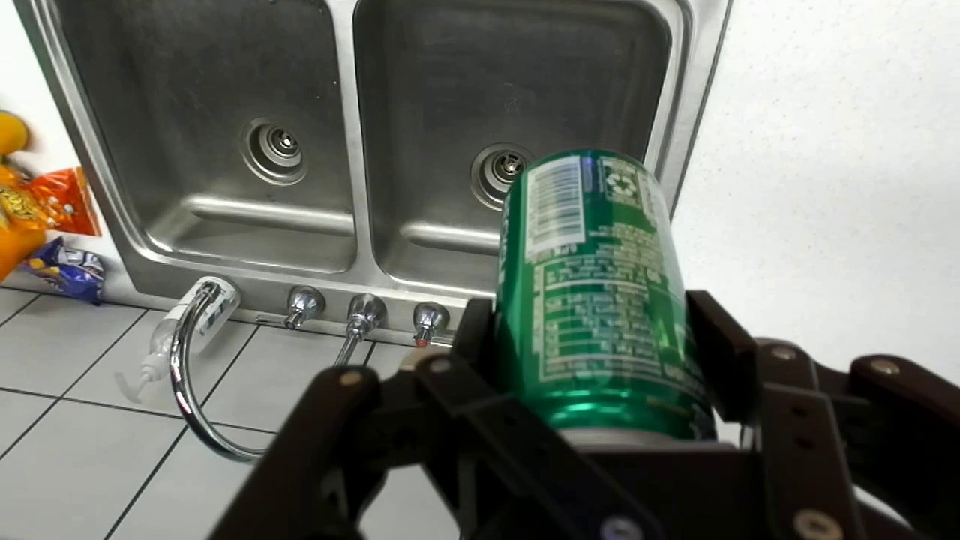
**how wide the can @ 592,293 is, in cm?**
5.3 cm

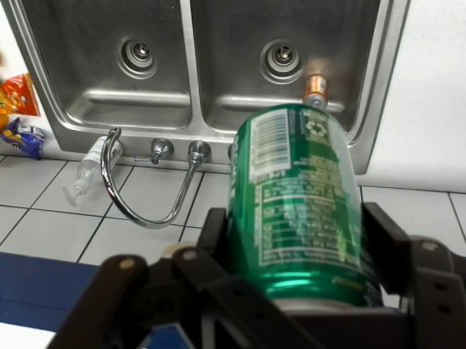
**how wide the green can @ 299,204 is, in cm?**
5.1 cm

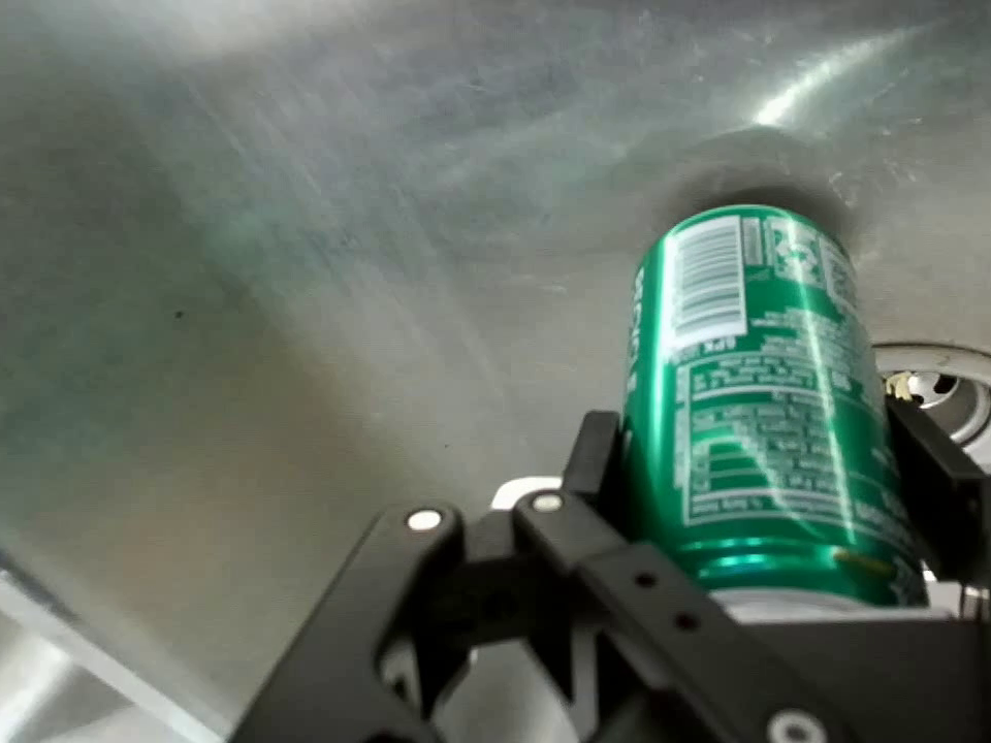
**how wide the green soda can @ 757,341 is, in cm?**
5.3 cm

